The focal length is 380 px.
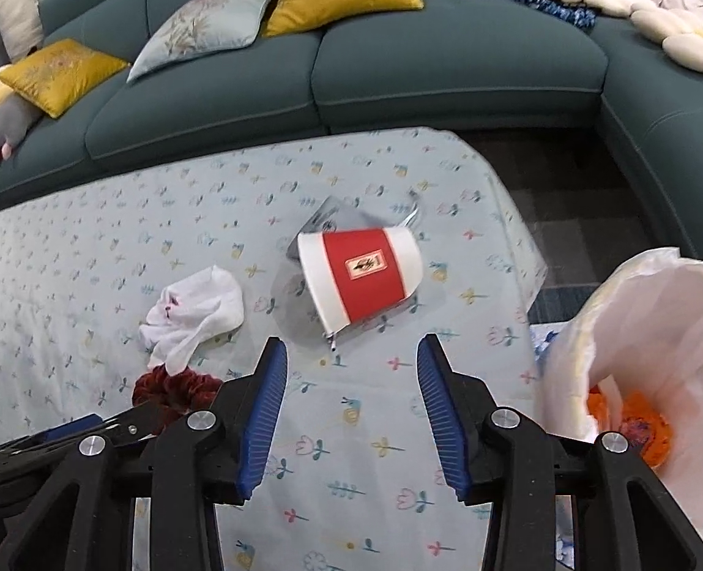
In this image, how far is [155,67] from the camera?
844mm

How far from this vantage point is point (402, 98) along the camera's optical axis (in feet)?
2.409

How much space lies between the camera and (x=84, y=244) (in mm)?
427

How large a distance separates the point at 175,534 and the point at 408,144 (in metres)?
0.432

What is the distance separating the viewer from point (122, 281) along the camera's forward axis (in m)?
0.374

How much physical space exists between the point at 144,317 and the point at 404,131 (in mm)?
363

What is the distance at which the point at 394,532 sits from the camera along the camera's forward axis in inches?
8.16

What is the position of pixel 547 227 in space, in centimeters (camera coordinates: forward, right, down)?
(84.9, 48.7, -13.7)

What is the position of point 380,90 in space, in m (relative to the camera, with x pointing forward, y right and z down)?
(0.727, 0.061, -0.410)

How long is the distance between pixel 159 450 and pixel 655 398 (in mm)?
487

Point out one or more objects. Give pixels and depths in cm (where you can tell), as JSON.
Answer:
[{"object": "grey wrapper", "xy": [331, 213], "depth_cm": 35.2}, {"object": "teal sofa", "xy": [411, 76], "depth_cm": 70.1}, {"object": "dark red scrunchie", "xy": [172, 388], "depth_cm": 26.0}, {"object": "white bag", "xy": [692, 382]}]

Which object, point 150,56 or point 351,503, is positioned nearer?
point 351,503

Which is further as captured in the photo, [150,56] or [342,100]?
[150,56]

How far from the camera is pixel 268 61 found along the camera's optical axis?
0.766 m

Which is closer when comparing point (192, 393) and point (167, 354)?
point (192, 393)

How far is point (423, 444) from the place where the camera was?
9.39 inches

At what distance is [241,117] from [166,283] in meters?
0.580

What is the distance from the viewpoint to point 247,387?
9.9cm
